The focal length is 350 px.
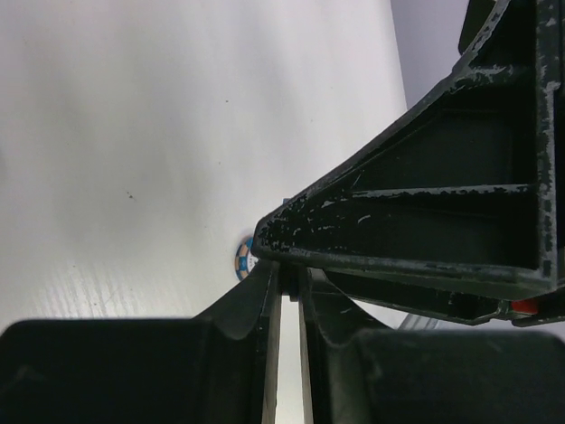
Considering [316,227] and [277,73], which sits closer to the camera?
[316,227]

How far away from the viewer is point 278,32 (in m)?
0.328

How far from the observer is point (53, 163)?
0.178 meters

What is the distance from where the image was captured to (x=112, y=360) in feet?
0.105

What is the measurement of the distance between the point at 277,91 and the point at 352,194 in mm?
236

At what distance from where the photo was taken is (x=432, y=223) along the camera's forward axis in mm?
100

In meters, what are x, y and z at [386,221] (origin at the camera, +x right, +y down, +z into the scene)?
(0.031, 0.003, 0.105)

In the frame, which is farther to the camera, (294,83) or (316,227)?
(294,83)

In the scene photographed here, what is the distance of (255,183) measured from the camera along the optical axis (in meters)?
0.290

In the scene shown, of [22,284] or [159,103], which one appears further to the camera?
[159,103]

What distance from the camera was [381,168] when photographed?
0.111m

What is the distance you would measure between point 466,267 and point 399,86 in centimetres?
54.2

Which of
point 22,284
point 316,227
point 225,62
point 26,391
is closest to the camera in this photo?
point 26,391

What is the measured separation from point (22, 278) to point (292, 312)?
8.23 inches

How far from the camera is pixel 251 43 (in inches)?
11.71

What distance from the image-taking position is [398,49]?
1.871 ft

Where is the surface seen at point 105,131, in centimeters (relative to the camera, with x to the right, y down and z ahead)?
(-10.0, -4.5, 19.8)

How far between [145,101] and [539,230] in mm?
213

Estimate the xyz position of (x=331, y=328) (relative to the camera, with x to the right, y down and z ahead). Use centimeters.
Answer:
(1.0, 2.3, 7.0)

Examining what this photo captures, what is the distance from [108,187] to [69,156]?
25mm

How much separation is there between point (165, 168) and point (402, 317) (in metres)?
0.421

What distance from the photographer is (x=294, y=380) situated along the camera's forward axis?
1.026ft

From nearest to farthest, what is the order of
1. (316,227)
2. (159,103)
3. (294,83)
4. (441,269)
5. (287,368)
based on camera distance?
1. (441,269)
2. (316,227)
3. (159,103)
4. (287,368)
5. (294,83)
